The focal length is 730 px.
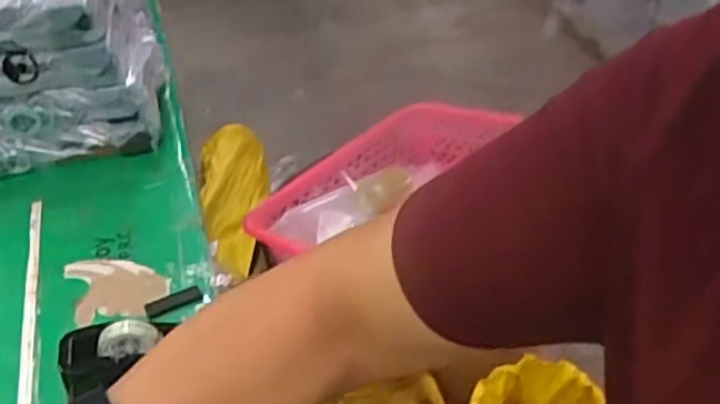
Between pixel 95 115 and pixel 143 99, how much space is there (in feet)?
0.168

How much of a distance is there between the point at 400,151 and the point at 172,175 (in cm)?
38.4

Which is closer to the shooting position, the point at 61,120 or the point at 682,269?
the point at 682,269

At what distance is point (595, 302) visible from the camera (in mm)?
277

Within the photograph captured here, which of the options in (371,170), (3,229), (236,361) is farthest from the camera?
(371,170)

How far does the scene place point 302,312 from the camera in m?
0.361

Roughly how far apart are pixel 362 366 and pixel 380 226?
0.242 ft

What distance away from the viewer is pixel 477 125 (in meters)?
1.060

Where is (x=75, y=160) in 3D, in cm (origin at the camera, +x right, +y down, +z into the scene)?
(-30.2, -4.4, 77.6)

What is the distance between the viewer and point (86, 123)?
29.50 inches

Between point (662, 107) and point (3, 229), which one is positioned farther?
point (3, 229)

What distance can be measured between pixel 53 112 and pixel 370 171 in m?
0.441

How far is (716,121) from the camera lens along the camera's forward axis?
0.225 meters

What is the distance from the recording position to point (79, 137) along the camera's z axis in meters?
0.759

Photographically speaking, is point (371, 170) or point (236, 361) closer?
point (236, 361)

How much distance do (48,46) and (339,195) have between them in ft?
1.354

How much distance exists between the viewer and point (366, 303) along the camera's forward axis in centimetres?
37.0

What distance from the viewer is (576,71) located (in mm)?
2145

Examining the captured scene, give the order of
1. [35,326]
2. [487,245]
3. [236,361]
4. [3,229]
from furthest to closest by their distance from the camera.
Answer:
[3,229]
[35,326]
[236,361]
[487,245]

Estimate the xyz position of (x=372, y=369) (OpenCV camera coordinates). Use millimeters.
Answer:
(7, 87, 383)

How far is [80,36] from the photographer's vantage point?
26.68 inches

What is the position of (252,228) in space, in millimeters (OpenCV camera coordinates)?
(-128, 31, 876)

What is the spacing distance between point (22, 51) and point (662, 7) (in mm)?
1279
